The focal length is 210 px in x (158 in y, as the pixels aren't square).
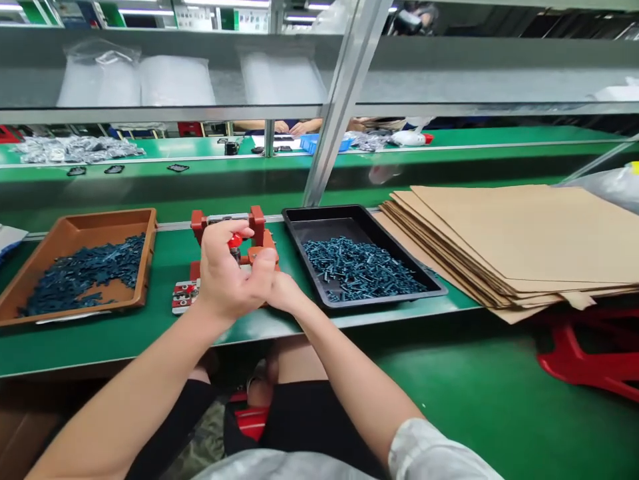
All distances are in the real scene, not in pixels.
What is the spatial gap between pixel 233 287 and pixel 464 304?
1.782 ft

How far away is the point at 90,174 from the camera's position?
676mm

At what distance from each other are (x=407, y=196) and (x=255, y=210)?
0.590 m

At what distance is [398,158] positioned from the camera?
64.18 inches

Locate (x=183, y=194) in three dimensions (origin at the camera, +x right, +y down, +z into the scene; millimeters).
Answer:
(-585, -271, 793)

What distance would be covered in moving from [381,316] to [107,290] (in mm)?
594

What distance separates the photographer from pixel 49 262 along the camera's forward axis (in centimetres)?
33.2

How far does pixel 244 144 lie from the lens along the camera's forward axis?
1174 mm

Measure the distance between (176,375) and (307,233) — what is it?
1.974ft

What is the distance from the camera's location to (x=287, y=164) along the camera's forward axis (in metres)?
1.164

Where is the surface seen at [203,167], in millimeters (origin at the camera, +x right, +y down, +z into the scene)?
(-553, -471, 898)

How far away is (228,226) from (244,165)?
3.553ft

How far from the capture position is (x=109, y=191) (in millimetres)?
619

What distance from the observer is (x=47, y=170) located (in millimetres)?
651

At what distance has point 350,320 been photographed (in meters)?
0.458

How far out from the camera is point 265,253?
0.197 meters

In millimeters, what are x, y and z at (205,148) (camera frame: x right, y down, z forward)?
(-1830, -2018, 3050)
